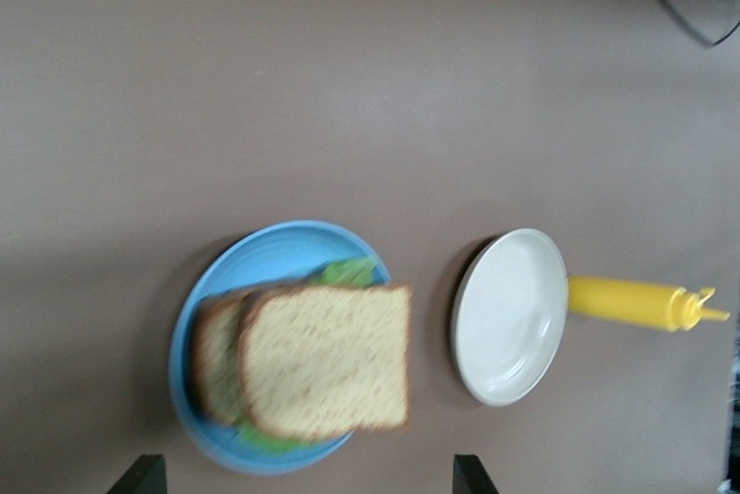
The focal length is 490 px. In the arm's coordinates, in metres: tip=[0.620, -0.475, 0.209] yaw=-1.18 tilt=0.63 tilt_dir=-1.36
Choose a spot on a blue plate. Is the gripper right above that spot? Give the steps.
Blue plate: pixel (265, 258)
Where the gripper would land: (146, 324)
Gap right in the image ≈ 0.091 m
Gap up in the image ≈ 0.037 m
Image right, in the arm's axes = (cos(yaw), sin(yaw)) = (cos(-1.18), sin(-1.18)) = (0.381, -0.925)
Image up, in the arm's axes = (-sin(yaw), cos(yaw)) = (0.925, 0.381)
Move = gap right * image right + gap up * image up = 0.091 * (0.381, -0.925) + 0.037 * (0.925, 0.381) = (0.069, -0.070) m
Target = tip + move = (0.620, -0.475) + (0.069, -0.070) = (0.689, -0.545) m
Length of the move = sqrt(0.069^2 + (-0.070)^2) = 0.098 m
Lined up (within 0.02 m)? 0.098 >= 0.02, so no
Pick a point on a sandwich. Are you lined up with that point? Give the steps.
Sandwich: pixel (327, 357)
Where the gripper would land: (146, 324)
Gap right in the image ≈ 0.109 m
Gap up in the image ≈ -0.031 m
Image right, in the arm's axes = (cos(yaw), sin(yaw)) = (cos(-1.18), sin(-1.18)) = (0.381, -0.925)
Image up, in the arm's axes = (-sin(yaw), cos(yaw)) = (0.925, 0.381)
Move = gap right * image right + gap up * image up = 0.109 * (0.381, -0.925) + (-0.031) * (0.925, 0.381) = (0.013, -0.113) m
Target = tip + move = (0.620, -0.475) + (0.013, -0.113) = (0.633, -0.588) m
Length of the move = sqrt(0.013^2 + (-0.113)^2) = 0.114 m
Lined up (within 0.02 m)? 0.114 >= 0.02, so no
